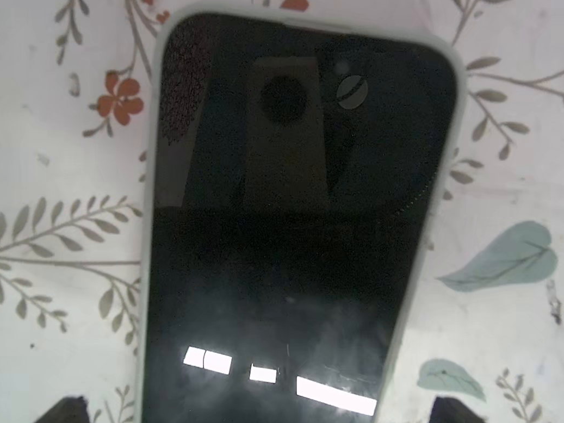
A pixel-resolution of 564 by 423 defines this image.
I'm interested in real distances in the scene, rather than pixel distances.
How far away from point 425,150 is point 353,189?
0.069ft

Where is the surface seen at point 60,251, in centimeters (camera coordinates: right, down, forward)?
(-7.0, 1.2, 11.1)

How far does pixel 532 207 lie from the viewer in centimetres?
10.8

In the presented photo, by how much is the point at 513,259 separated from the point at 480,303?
15 millimetres

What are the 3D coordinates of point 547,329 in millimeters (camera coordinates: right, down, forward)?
(81, 34, 118)

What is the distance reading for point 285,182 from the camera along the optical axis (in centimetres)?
9.9

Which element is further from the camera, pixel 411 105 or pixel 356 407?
pixel 356 407

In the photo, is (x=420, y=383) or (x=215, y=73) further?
(x=420, y=383)

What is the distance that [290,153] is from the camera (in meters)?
0.10

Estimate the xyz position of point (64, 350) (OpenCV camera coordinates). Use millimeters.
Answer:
(-74, 44, 120)

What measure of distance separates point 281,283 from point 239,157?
1.40 inches

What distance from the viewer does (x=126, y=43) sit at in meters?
0.10

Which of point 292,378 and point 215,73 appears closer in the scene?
point 215,73

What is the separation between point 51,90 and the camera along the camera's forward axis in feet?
0.33

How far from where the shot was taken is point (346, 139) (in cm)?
9.6

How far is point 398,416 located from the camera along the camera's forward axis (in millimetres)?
127

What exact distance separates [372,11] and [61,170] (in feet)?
0.32

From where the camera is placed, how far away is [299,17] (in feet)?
0.31

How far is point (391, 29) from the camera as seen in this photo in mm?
96

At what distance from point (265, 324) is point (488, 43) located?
9.3 cm
